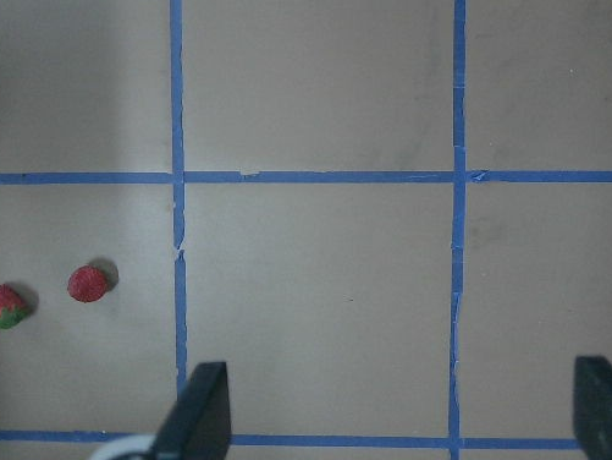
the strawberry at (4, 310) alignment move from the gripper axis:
12.3 inches to the left / 3.7 inches down.
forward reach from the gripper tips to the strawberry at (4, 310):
12.1 inches.
